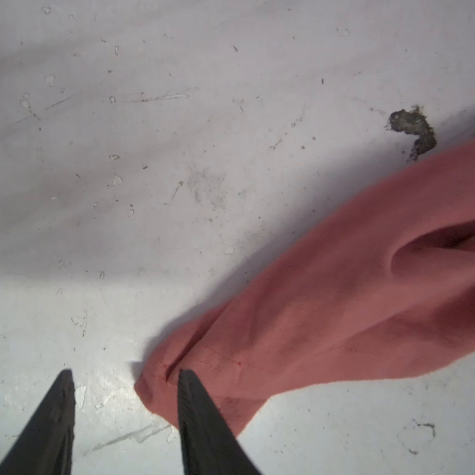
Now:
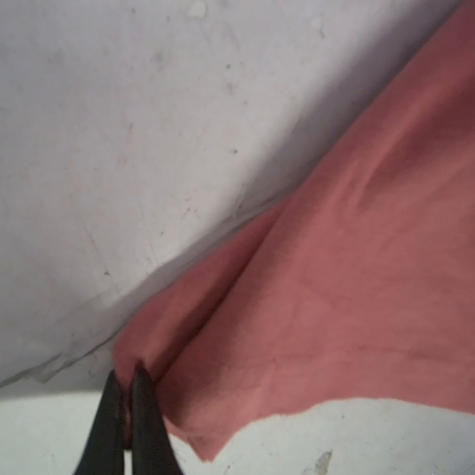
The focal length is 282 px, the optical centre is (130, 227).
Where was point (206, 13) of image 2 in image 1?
[233, 251]
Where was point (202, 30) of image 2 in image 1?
[232, 258]
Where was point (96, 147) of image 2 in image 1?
[180, 308]
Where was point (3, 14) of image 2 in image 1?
[147, 256]
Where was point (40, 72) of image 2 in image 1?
[159, 277]
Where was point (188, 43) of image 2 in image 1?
[225, 263]
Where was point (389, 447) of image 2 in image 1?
out of view
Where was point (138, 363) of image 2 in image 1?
moved
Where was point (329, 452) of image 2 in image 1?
out of view
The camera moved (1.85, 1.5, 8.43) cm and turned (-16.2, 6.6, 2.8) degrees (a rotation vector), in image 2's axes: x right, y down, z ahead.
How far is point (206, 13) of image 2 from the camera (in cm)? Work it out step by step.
In image 1: (233, 251)
Lens distortion: small, but non-square pixels can throw off triangulation
Depth by eye ~ 6.8 cm
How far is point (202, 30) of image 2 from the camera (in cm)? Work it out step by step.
In image 1: (232, 258)
Lens distortion: small, but non-square pixels can throw off triangulation
Depth by eye ~ 6.9 cm
